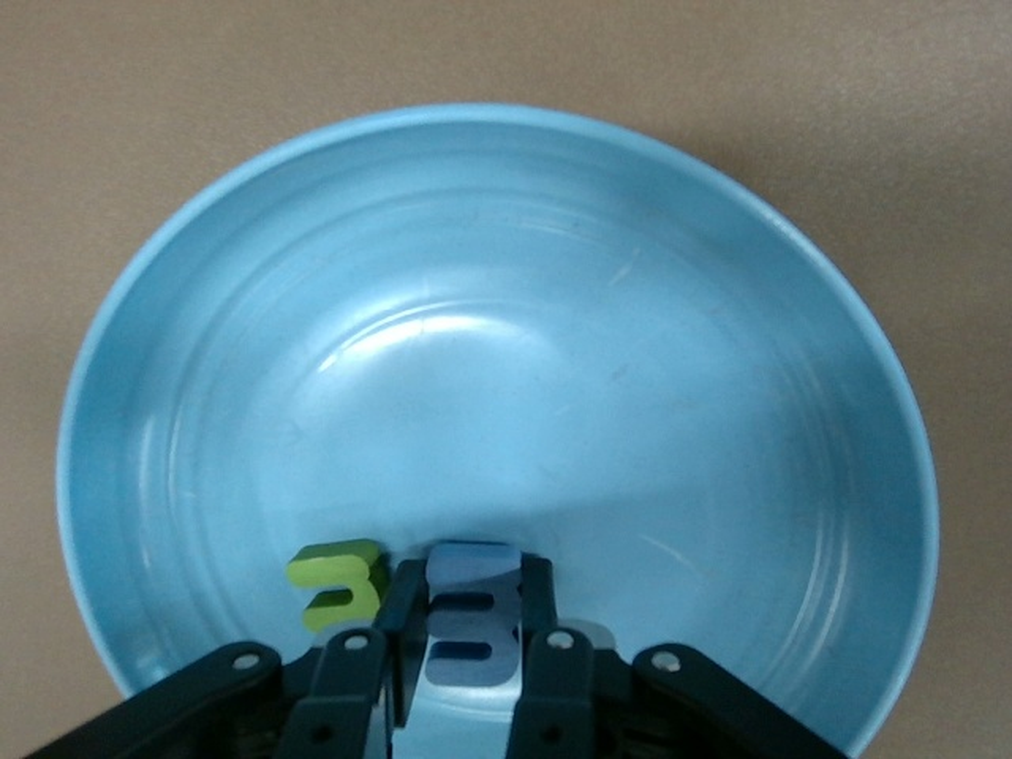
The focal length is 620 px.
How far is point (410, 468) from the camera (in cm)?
16.0
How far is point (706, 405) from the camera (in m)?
0.148
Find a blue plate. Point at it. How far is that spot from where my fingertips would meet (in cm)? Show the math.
Where the fingertips would meet: pixel (472, 618), depth ≈ 16.4 cm
Blue plate: pixel (759, 347), depth ≈ 13.9 cm
Ahead = object depth - fingertip depth = 13.9 - 16.4 = -2.5 cm
Right of the fingertips ≈ 6.7 cm
Down from the fingertips ≈ -7.1 cm
Total distance = √(ahead² + right² + down²) = √((-2.5)² + 6.7² + (-7.1)²) = 10.1 cm
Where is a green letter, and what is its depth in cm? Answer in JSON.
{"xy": [339, 582], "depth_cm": 16.1}
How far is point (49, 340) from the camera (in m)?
0.164
